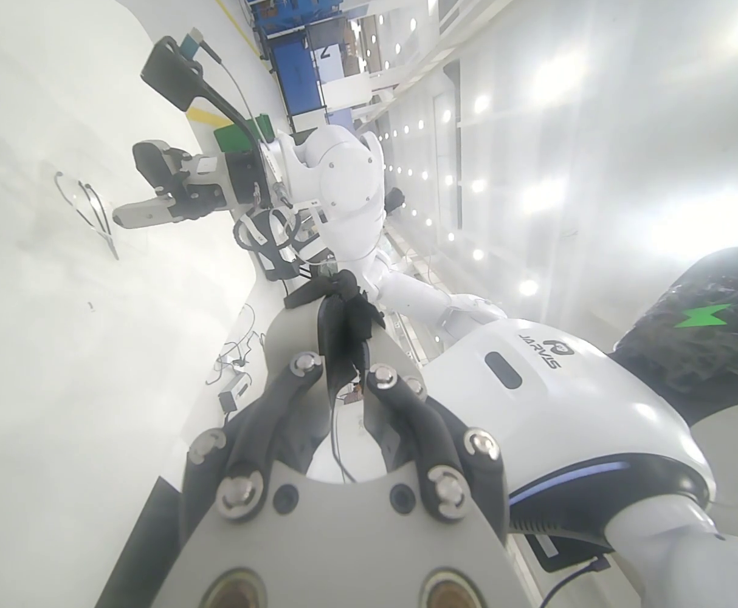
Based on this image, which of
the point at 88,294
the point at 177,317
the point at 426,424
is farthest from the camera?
the point at 177,317

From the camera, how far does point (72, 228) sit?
294mm

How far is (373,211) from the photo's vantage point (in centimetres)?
36.9

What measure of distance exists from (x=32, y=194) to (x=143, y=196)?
17.1 cm

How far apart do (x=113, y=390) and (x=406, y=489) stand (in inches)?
15.50

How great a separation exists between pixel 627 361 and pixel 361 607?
55.8cm

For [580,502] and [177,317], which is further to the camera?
[177,317]

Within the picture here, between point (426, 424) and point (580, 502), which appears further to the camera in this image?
point (580, 502)

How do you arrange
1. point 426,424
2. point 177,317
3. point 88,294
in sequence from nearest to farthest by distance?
point 426,424, point 88,294, point 177,317

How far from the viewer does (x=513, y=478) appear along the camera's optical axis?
0.320m

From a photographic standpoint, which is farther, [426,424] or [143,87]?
[143,87]

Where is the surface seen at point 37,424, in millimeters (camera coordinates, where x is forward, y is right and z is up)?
(222, -298, -109)

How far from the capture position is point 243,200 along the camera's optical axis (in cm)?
30.4

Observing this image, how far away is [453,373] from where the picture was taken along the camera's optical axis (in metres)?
0.436

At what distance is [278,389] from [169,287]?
465 millimetres

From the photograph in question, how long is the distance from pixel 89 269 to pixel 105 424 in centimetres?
18.2

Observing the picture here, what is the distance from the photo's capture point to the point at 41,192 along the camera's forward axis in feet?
0.886

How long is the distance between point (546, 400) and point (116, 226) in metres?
0.603

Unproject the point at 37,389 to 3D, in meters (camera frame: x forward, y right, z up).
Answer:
(0.228, -0.306, -0.078)

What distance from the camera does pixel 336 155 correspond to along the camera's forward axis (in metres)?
0.294

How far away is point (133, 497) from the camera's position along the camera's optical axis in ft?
0.957

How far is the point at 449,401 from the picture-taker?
0.400 m

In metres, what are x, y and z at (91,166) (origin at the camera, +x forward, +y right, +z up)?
(0.339, -0.373, 0.184)
